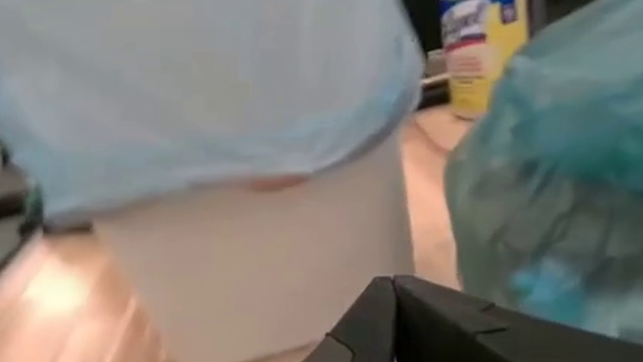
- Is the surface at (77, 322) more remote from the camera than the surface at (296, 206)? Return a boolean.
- true
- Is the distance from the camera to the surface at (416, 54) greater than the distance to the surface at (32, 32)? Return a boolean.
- true
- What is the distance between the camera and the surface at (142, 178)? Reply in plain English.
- The picture puts the surface at (142, 178) at a depth of 9.2 inches.
